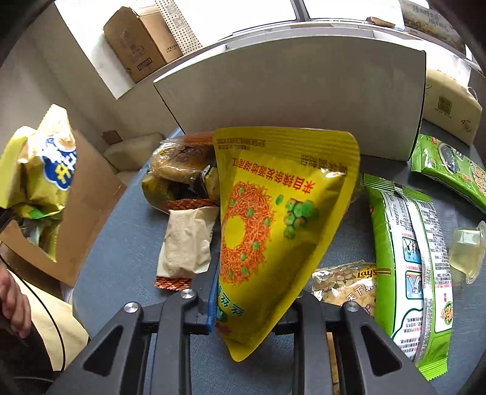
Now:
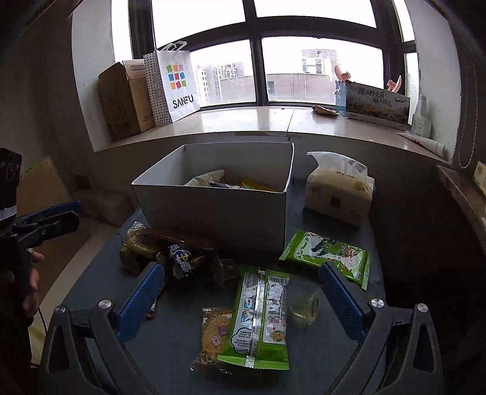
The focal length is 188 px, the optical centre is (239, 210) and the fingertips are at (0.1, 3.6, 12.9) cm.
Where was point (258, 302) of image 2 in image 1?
[421, 248]
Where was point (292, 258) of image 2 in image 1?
[430, 170]
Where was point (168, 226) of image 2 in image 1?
[216, 126]
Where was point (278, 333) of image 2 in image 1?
[449, 307]
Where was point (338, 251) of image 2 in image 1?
[469, 169]
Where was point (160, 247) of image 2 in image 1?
[208, 162]
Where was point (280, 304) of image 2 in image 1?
[443, 249]
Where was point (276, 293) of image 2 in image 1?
[434, 228]
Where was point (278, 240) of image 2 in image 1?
[408, 139]
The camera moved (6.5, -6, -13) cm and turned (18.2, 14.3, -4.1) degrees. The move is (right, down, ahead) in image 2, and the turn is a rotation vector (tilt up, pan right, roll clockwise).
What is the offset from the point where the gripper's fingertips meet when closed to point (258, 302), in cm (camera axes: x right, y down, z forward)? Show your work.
Match in image 1: (421, 248)
Lens distortion: too large to triangulate
Depth by eye ≈ 21.4 cm
Right of the camera ≈ 2.4 cm
Down from the camera ≈ 11.6 cm
From the fingertips = (right, down, depth) - fingertips = (2.4, 11.6, 21.4) - (0.1, 3.6, 12.9) = (2.3, 8.0, 8.5) cm
Would the fingertips close on that exact spot? no
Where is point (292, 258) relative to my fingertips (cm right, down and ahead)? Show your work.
Match in image 1: (430, 170)
Lens distortion: too large to triangulate
Depth by eye ≈ 27.6 cm
Right of the camera ≈ 8.2 cm
Down from the camera ≈ 7.5 cm
From the fingertips = (right, down, depth) - fingertips = (8.2, 7.5, 27.6) - (0.1, 3.6, 12.9) = (8.1, 3.9, 14.7) cm
Would the fingertips close on that exact spot? no
